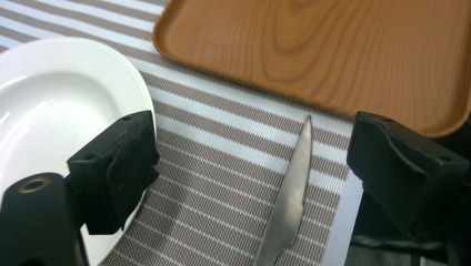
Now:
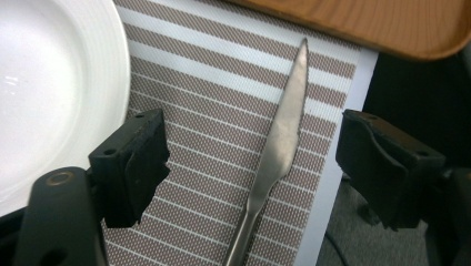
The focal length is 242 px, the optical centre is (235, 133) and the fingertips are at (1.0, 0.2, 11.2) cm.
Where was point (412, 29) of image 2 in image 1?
[409, 108]
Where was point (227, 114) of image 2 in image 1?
[237, 182]
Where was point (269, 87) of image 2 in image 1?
[276, 158]
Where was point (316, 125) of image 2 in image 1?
[320, 196]
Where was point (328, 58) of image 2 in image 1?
[331, 133]
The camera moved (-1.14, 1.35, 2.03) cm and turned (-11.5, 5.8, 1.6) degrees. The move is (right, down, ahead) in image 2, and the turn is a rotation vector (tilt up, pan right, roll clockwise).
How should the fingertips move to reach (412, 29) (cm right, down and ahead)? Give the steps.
Same point in image 1: (409, 108)
Lens distortion: small
With the camera's turn undone = (409, 108) rotated by (11.5, -5.8, -1.6) degrees = (379, 56)
Shift in x = 379 - 412 = -33 px
Pixels from centre = 379 - 235 = 144 px
Depth = (focal length * move right - pixels from centre * move ahead) / shift = (242 * (-1.14) - 144 * 2.03) / (-33) = (-275.88 - 292.32) / (-33) = -568.2 / (-33) = 17.2 cm
Right of the camera ~ 12.7 cm
Down from the camera ~ -7.5 cm
Offset = (right, down, depth) - fingertips = (12.7, -7.5, 17.2) - (1.0, 0.2, 11.2) = (11.7, -7.7, 6.0) cm
Would closing now pinch that exact spot? no
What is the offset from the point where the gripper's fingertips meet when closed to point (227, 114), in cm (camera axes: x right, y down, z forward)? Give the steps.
Same point in image 1: (237, 182)
Lens distortion: small
With the camera's turn undone = (237, 182) rotated by (11.5, -5.8, -1.6) degrees = (213, 133)
Shift in y = 133 - 114 = 19 px
Pixels from centre = 133 - 133 = 0 px
Depth = (focal length * move down - pixels from centre * move ahead) / shift = (242 * 1.35 - 0 * 2.03) / 19 = (326.7 - 0) / 19 = 326.7 / 19 = 17.2 cm
Right of the camera = (x - centre x) * depth / focal length = (227 - 235) * 17.2 / 242 = -0.6 cm
Down from the camera = (y - centre y) * depth / focal length = (114 - 133) * 17.2 / 242 = -1.4 cm
Offset = (right, down, depth) - fingertips = (-0.6, -1.4, 17.2) - (1.0, 0.2, 11.2) = (-1.6, -1.6, 6.0) cm
Would closing now pinch that exact spot? no
